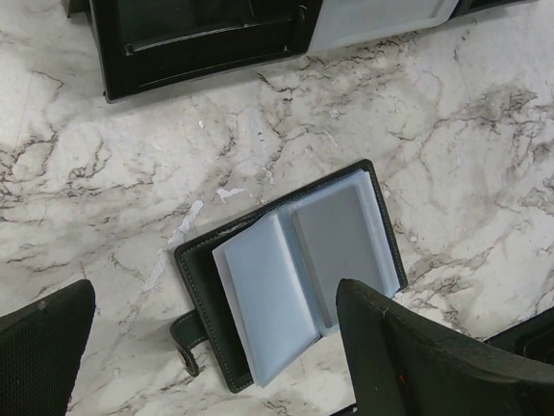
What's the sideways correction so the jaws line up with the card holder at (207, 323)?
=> left 0.010 metres
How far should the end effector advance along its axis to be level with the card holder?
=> 0.042 metres
